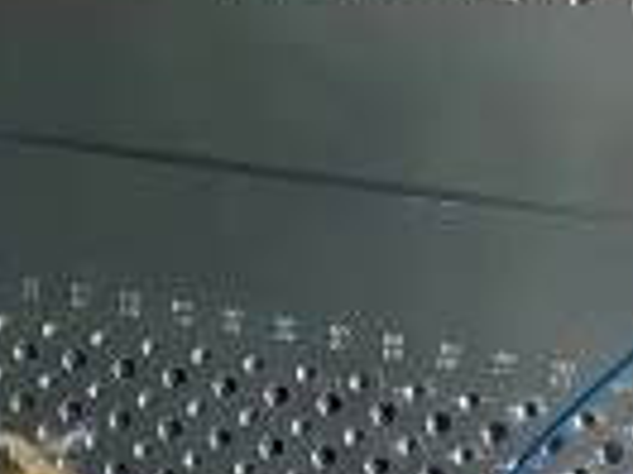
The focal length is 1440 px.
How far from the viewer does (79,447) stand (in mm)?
542

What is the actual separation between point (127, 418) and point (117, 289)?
0.05 m

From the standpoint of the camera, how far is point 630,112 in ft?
1.54

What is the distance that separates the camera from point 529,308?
487 mm

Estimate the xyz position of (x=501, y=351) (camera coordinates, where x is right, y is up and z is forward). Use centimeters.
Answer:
(6.3, -4.0, 49.2)

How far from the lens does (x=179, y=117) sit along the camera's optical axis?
20.19 inches

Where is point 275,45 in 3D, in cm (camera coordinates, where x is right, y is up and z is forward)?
(-1.4, 6.6, 49.9)

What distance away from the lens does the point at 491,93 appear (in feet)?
1.58

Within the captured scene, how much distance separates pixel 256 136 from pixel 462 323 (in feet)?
0.32

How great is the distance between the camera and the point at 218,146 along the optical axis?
20.08 inches

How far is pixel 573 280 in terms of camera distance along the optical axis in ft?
1.58

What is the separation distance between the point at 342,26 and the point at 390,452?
0.491 feet

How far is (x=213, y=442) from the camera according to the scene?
52.8cm

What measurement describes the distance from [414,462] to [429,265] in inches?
2.79

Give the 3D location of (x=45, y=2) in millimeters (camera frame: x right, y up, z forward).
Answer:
(-96, 83, 520)

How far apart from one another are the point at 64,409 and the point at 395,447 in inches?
5.04

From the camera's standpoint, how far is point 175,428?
533mm
